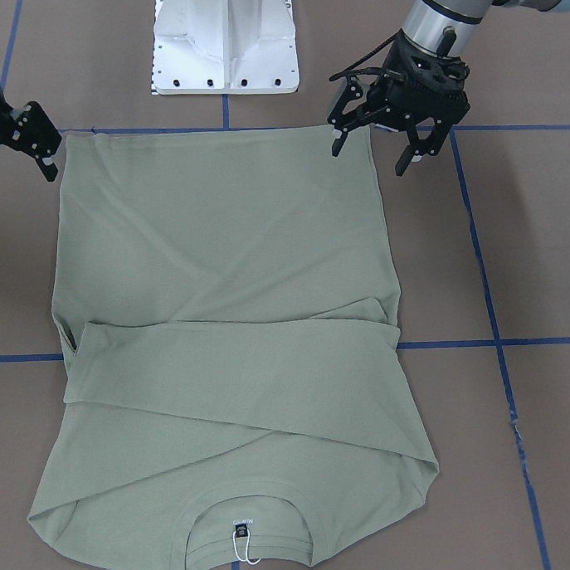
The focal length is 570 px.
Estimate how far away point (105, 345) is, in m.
0.81
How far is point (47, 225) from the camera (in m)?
0.91
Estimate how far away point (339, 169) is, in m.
0.97
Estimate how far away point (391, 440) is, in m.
0.78
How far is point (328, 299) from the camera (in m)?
0.88
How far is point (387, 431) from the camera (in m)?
0.78
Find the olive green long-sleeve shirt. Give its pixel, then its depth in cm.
(237, 392), 80.0 cm
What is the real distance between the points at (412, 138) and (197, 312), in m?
0.38
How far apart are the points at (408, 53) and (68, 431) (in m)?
0.63
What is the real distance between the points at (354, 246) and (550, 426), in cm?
38.1
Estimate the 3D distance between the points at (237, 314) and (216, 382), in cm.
10.7
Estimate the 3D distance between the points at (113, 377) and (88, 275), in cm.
17.5
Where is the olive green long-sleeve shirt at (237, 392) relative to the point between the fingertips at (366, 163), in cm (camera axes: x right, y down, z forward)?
-17.3, 31.4, 3.6
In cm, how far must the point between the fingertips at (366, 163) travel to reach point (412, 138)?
7.4
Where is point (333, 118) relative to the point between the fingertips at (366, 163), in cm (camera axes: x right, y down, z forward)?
-5.0, -4.4, -5.8
